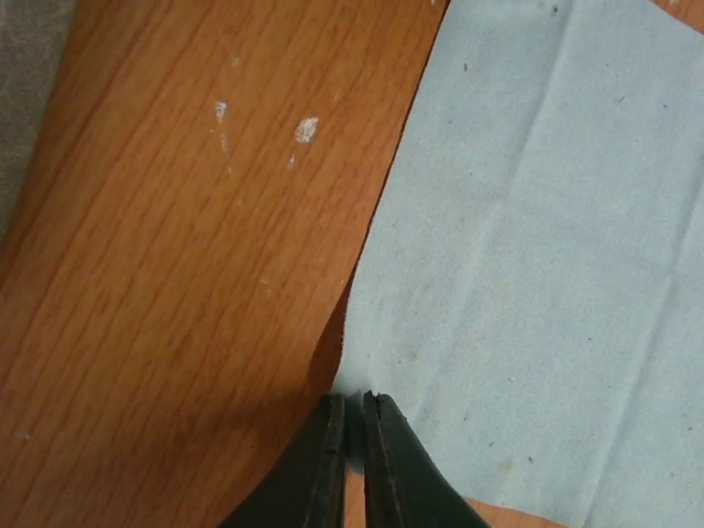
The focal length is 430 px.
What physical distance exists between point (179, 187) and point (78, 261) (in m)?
0.02

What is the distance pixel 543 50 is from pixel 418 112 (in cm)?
3.8

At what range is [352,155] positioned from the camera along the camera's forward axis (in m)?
0.10

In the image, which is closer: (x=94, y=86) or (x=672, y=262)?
(x=94, y=86)

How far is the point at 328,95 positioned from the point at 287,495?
0.255 feet

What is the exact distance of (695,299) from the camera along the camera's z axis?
0.390 ft

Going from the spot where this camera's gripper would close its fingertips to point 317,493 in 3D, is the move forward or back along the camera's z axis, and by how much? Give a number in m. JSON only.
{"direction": "back", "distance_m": 0.034}

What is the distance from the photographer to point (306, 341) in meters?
0.10

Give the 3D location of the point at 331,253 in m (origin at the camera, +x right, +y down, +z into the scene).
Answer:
(-0.004, -0.003, 0.096)

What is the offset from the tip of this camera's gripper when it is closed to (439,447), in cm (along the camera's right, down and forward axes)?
(2.1, 0.9, 0.8)

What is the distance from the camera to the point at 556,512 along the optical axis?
11.1 centimetres

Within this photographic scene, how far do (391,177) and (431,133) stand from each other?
1.4 cm

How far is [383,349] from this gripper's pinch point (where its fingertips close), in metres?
0.02

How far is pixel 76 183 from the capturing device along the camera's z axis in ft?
0.28

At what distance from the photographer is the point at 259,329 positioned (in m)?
0.09

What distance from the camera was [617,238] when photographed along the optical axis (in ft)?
0.37

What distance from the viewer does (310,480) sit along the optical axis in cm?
6.0

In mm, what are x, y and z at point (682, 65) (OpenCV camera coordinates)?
(90, -54, 115)

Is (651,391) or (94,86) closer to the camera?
(94,86)

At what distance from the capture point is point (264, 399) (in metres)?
0.09

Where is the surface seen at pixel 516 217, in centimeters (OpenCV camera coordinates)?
(4.1, -1.2, 10.6)

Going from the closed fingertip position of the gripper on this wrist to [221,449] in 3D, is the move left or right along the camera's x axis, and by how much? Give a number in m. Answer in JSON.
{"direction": "left", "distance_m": 0.029}

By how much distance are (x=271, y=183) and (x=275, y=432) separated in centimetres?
5.5

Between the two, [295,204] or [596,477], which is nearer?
[295,204]

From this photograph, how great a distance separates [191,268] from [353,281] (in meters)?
0.04
